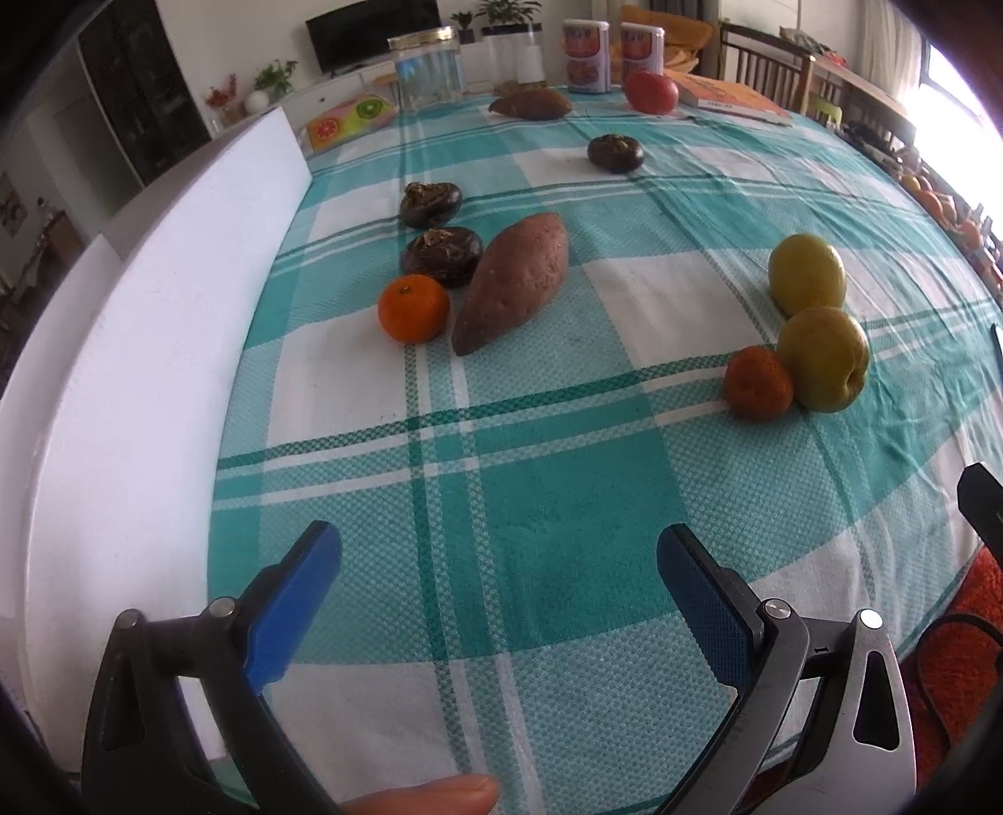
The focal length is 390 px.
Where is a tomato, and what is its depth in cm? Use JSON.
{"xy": [659, 103], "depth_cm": 31.6}
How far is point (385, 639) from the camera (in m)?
0.12
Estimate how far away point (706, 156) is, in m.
0.27
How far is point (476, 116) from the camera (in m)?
0.35
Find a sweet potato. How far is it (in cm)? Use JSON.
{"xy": [520, 273], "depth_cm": 15.8}
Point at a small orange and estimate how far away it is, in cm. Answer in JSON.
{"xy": [412, 310], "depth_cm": 16.7}
